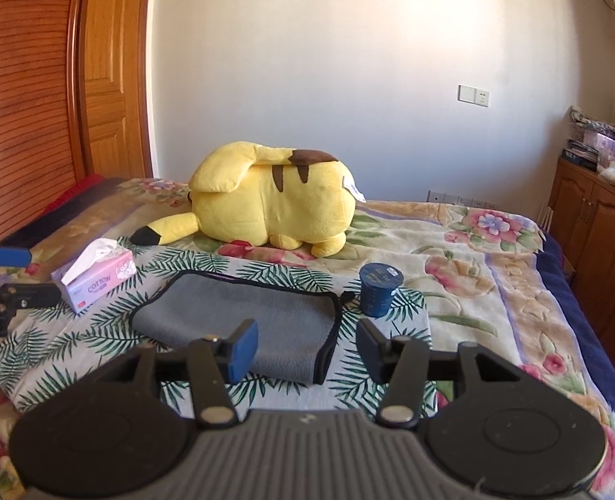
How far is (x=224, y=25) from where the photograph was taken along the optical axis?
1.359 m

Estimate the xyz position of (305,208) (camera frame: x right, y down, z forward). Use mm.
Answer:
(-5, -87, 638)

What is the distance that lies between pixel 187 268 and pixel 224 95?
1.401 meters

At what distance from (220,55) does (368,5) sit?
0.871 metres

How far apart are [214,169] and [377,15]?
128.2 cm

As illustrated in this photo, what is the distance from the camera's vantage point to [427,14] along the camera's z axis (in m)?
1.111

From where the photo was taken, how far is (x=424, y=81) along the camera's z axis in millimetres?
1296

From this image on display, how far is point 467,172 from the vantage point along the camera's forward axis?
1.450m

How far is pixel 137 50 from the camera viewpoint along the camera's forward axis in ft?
4.573

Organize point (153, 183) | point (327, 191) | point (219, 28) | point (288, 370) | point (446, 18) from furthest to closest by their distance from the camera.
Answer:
point (219, 28), point (446, 18), point (153, 183), point (327, 191), point (288, 370)

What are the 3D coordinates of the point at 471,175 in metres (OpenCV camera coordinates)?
(0.881, -0.407, 1.447)

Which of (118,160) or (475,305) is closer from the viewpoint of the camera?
(475,305)

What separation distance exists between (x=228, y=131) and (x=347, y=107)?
0.716 m

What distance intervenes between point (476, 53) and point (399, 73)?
0.438 m

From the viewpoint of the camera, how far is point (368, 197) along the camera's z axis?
5.487ft

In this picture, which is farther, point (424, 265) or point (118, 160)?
point (118, 160)

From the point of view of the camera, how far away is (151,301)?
44.5 centimetres

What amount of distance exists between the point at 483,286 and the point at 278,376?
47.8cm

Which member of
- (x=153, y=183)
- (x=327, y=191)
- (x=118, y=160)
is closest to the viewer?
(x=327, y=191)

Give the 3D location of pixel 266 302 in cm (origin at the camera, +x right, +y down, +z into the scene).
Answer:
(-6.6, 8.3, 48.0)

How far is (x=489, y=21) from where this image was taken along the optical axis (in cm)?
102.1

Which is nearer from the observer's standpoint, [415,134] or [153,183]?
[153,183]

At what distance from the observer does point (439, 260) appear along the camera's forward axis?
2.141 feet
